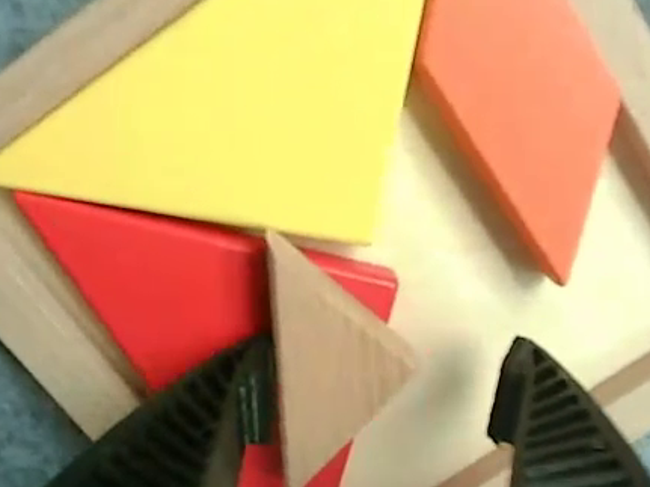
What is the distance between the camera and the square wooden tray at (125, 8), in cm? 10.7 cm.
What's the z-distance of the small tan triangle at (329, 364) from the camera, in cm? The small tan triangle at (329, 364) sits about 11.7 cm away.
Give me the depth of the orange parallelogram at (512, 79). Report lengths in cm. Estimated at 11.3 cm.
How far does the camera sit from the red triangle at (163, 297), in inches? I'd estimate 4.7 in.
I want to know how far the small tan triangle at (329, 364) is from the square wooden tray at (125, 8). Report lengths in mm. Around 67 mm, point to point.
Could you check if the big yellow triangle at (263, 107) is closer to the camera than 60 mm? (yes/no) no
